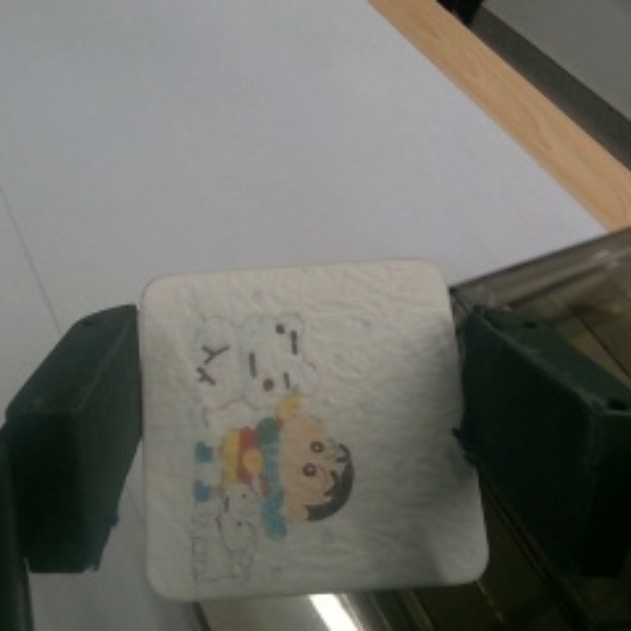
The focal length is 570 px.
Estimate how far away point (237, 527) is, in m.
0.081
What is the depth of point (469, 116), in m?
0.370
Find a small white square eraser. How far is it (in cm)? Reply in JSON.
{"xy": [311, 479], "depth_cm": 8.2}
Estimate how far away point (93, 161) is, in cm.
28.7
